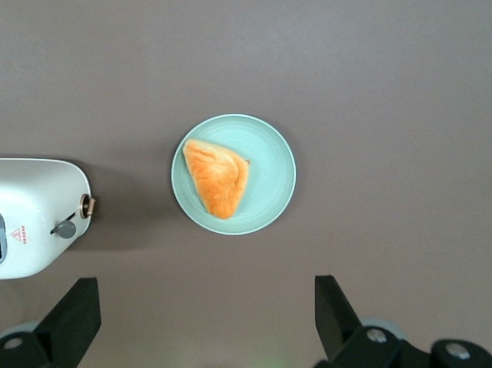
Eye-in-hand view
Input: Would turning the camera left reduce the error in centring the toaster?
Output: Yes.
Input: If the toaster were moved across to the opposite side of the gripper, which way would it go in the image, left or right?
Output: Right.
